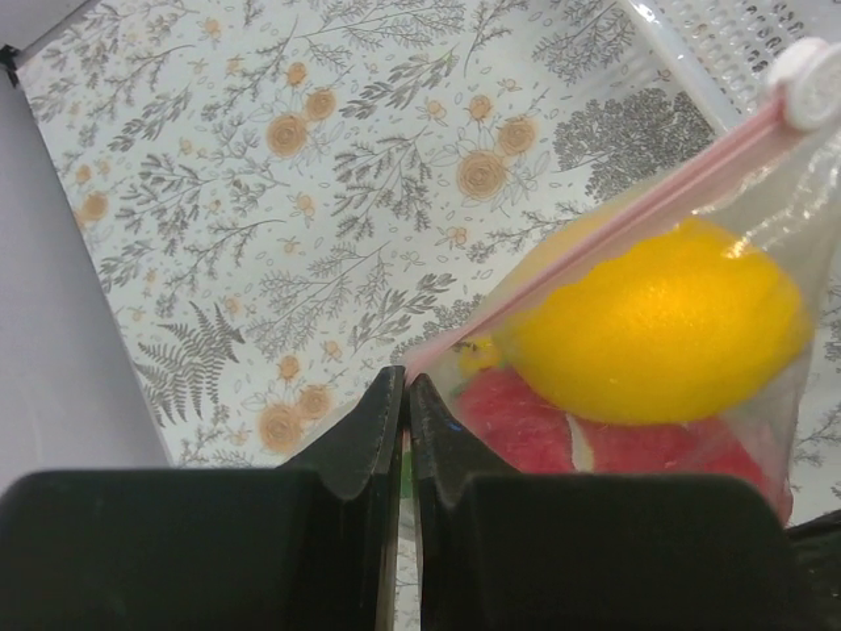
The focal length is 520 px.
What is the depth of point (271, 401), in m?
0.464
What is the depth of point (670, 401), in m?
0.148
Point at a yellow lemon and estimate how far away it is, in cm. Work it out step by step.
Position in the image: (676, 329)
Opposite edges: (546, 399), (784, 272)
Span in the image = √((784 − 546)² + (399 − 272)²) = 270 px
True span ≈ 7.7 cm
Distance = focal length × true span / span in the image = 520 × 7.7 / 270 = 14.8 cm
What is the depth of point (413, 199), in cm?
43.2
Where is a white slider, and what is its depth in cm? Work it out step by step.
Position in the image: (807, 69)
Opposite edges: (803, 40), (803, 132)
Span in the image = 132 − 40 = 92 px
True span ≈ 1.7 cm
Distance = focal length × true span / span in the image = 520 × 1.7 / 92 = 9.6 cm
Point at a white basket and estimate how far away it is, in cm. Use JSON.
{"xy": [716, 45], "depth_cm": 37.1}
